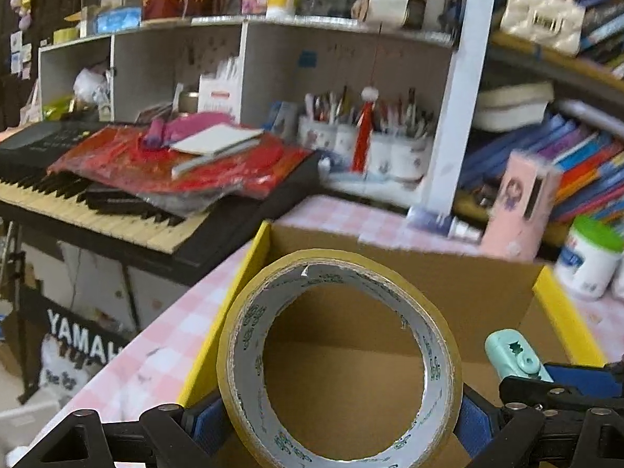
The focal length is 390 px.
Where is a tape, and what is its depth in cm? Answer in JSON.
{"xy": [307, 269], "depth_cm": 12.7}
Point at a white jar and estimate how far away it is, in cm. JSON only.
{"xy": [592, 253], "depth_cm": 46.3}
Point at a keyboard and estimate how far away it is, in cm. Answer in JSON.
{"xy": [175, 253], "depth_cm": 43.7}
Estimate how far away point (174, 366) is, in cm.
30.8
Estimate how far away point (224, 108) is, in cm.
71.1
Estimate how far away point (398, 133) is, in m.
0.735
